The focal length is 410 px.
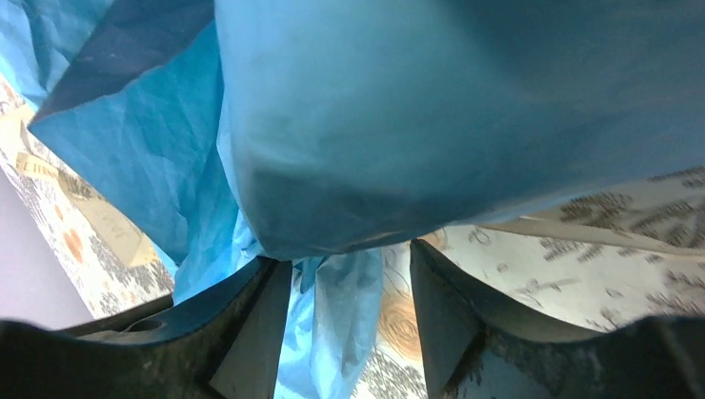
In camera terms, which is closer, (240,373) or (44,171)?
(240,373)

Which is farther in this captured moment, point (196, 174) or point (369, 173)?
point (196, 174)

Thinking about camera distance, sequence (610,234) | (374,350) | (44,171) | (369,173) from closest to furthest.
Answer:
(369,173) → (610,234) → (374,350) → (44,171)

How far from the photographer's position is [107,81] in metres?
0.11

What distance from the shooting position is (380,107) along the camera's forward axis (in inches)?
3.72

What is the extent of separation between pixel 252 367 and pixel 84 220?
447 mm

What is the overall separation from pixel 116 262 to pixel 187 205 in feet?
1.20

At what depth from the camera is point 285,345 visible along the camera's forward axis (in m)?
0.17

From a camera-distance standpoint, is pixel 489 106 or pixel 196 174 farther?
pixel 196 174

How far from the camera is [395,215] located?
111mm

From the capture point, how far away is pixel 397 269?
0.609ft

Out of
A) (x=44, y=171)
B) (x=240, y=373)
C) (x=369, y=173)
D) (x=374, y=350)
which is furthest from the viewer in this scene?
(x=44, y=171)

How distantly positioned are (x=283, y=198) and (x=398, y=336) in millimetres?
122

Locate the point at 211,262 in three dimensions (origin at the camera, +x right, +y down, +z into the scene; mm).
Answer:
(-51, 23, 148)

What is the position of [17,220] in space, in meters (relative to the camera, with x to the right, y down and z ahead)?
(-0.552, 0.035, 0.671)

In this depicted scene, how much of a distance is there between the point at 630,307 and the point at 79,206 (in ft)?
1.57

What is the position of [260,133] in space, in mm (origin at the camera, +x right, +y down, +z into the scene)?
(-23, -16, 101)

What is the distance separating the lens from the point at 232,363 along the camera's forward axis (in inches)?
3.06

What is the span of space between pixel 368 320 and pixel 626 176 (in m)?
0.11

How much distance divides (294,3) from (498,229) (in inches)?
4.03

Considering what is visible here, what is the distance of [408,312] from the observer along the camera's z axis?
19.3 centimetres

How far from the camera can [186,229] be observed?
140mm

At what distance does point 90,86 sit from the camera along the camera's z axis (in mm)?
113
